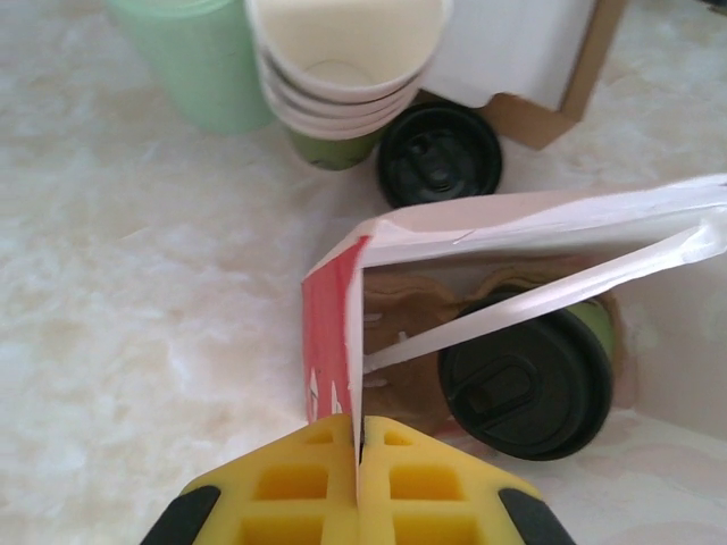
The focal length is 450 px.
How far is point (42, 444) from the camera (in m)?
0.309
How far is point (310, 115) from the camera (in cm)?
22.3
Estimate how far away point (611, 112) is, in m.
0.370
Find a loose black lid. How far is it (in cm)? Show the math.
Location: (439, 154)
Edge pixels: (377, 160), (499, 142)
Apparent span = sqrt((499 - 377)^2 + (160 - 142)^2) = 123 px
Physical span: about 8.8 cm
Distance from the camera = focal length * physical span / apparent span = 450 * 8.8 / 123 = 32.2 cm
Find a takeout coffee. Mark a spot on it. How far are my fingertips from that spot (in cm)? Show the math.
Where the fingertips would meet: pixel (359, 439), depth: about 9.4 cm
Takeout coffee: pixel (529, 380), depth: about 22.0 cm
Forward = object depth - fingertip depth = 22.0 - 9.4 = 12.6 cm
Right of the fingertips: about 8.5 cm
Down from the fingertips: about 1.8 cm
Straight-line distance = sqrt(forward^2 + right^2 + down^2) = sqrt(12.6^2 + 8.5^2 + 1.8^2) = 15.3 cm
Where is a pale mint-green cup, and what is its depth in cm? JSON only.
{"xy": [199, 57], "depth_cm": 23.7}
